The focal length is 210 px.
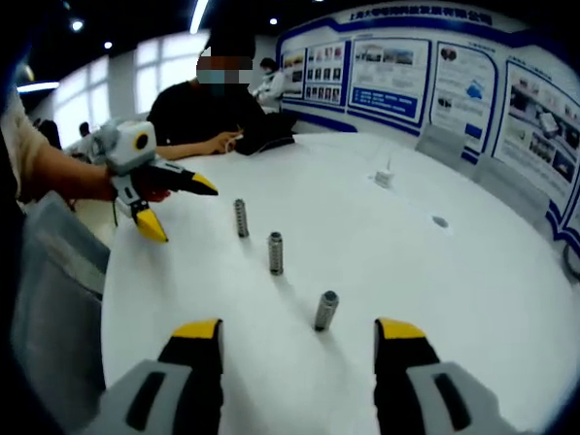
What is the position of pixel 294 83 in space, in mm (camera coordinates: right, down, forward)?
(64, -2681, 3443)

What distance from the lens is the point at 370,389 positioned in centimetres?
12.2

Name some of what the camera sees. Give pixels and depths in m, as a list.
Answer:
- person (218,107): 0.688 m

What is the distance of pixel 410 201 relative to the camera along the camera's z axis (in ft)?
1.327

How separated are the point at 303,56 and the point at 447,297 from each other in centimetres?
410.6

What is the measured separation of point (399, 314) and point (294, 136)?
78.8 cm

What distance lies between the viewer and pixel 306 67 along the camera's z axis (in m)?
2.964

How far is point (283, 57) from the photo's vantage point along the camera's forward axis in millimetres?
3486

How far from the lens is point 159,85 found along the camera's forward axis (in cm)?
273.7

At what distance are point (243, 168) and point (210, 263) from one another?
324 mm

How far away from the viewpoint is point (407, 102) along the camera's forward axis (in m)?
1.698

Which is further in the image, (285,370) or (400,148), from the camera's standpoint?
(400,148)

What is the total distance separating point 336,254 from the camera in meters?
0.267

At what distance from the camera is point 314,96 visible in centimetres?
309.6

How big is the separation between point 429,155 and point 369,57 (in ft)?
4.998

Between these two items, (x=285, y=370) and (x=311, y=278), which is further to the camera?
(x=311, y=278)

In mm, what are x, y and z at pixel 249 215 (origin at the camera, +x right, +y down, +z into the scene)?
(-68, -4, 339)
